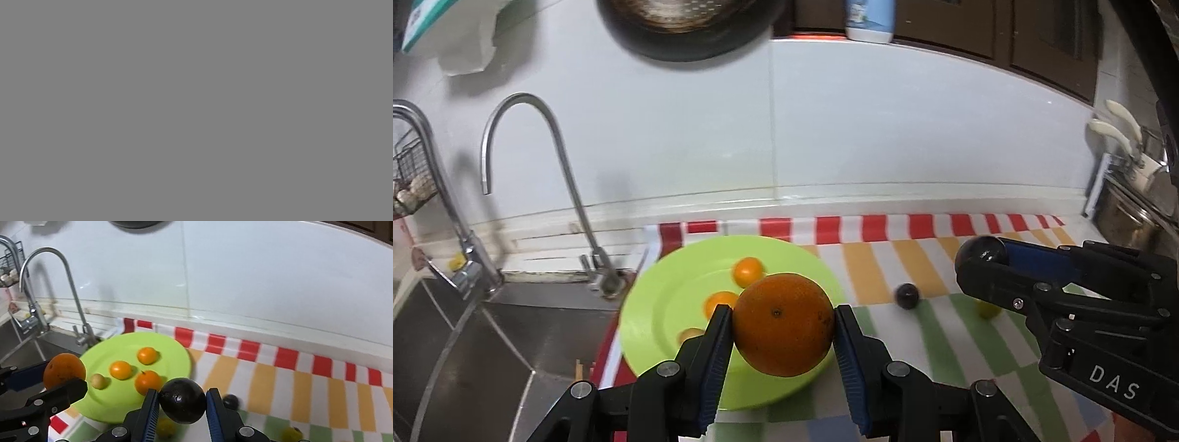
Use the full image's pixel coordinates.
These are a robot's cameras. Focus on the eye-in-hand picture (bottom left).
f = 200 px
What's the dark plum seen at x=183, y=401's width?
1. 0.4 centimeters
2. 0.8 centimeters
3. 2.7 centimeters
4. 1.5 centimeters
3. 2.7 centimeters
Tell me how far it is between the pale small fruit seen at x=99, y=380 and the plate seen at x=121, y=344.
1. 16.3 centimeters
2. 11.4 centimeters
2. 11.4 centimeters
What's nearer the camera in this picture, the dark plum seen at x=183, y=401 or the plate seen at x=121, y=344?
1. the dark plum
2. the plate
1. the dark plum
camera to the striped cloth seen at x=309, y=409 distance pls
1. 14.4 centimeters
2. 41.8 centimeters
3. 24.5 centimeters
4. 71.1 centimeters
3. 24.5 centimeters
